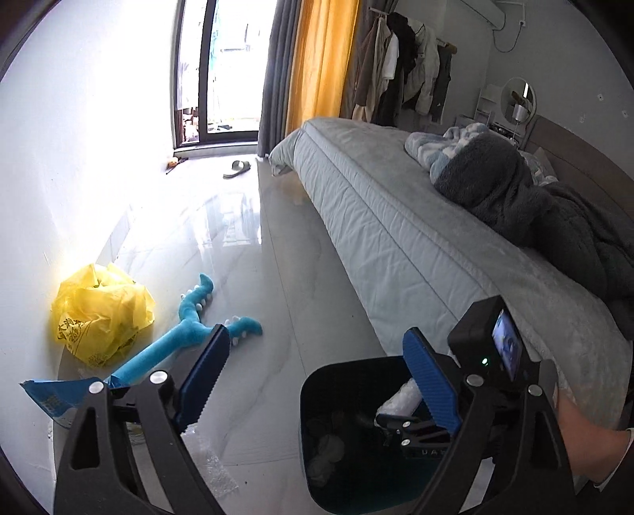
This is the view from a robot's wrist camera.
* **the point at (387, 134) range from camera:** 85 cm
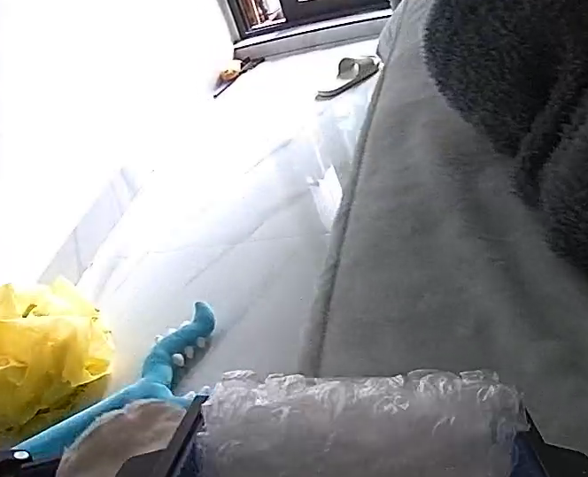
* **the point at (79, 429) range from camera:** 81 cm
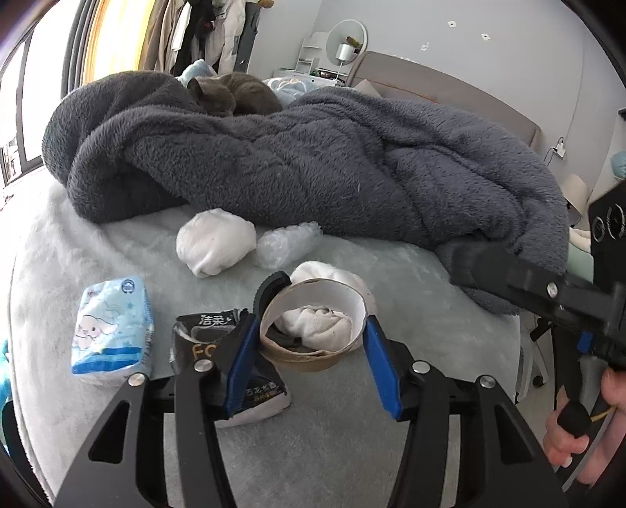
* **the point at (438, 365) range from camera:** 17 cm
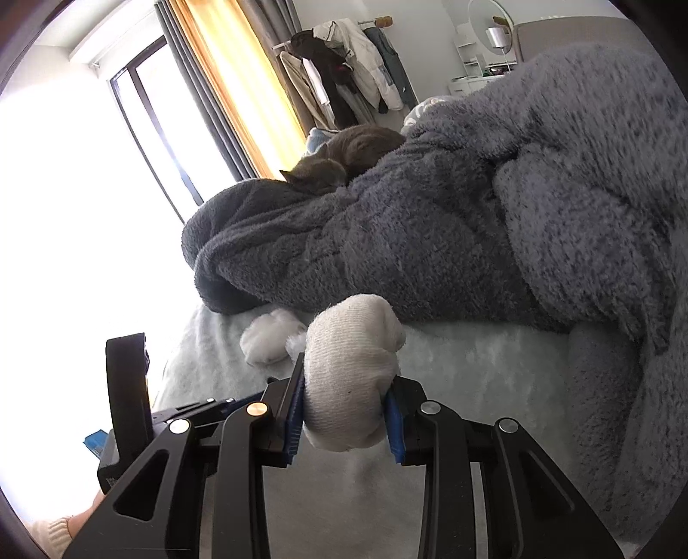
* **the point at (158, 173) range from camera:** 177 cm
